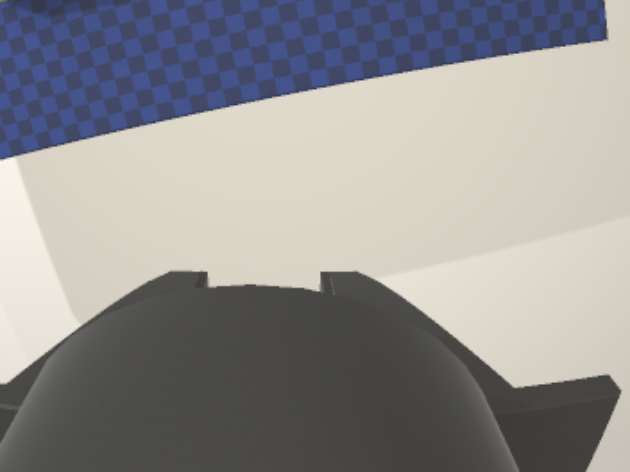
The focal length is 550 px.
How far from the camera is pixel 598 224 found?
1233 mm

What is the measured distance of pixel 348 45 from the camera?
0.338 meters

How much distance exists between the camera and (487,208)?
46.66 inches

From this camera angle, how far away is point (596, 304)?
1336 mm

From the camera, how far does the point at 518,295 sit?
129.3 cm

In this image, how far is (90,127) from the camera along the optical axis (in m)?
0.345

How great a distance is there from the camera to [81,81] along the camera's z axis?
0.332 m

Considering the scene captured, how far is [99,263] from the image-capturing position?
1164mm
